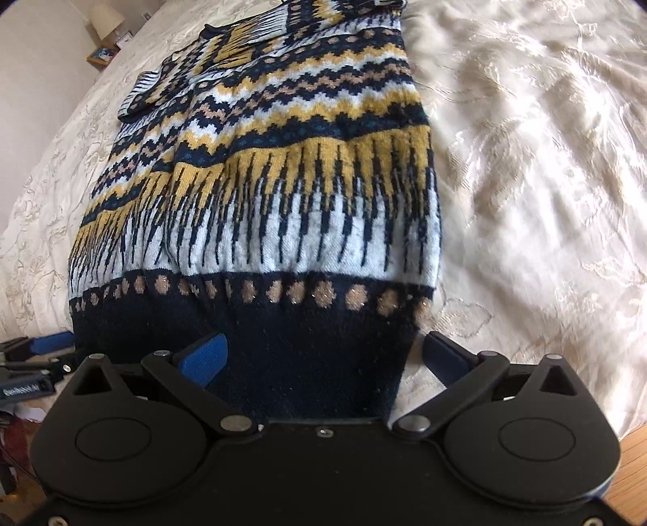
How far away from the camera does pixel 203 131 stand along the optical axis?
0.22 metres

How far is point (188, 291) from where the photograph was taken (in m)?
0.18

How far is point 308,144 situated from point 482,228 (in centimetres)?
11.4

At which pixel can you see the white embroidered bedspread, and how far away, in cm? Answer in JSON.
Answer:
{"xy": [526, 161], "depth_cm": 13.6}

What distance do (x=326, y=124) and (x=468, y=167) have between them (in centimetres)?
9.3

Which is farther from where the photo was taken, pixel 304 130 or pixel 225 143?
pixel 225 143

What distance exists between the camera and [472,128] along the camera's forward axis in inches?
6.03

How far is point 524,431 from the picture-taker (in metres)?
0.05

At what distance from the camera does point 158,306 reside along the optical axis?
179 mm

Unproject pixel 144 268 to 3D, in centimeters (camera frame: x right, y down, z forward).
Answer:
(-12.9, 0.3, 18.5)

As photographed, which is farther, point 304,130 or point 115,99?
point 115,99

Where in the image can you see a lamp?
(106,20)

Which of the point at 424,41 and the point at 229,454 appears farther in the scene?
the point at 424,41

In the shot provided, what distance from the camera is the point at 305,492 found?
0.04 meters

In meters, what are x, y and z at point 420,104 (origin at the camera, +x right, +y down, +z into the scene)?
(0.057, -0.098, 0.159)

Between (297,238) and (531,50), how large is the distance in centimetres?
24.2

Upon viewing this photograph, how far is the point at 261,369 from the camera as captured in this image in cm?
15.6

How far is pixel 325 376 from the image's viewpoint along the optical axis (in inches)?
5.78

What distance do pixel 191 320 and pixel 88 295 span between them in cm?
13.8
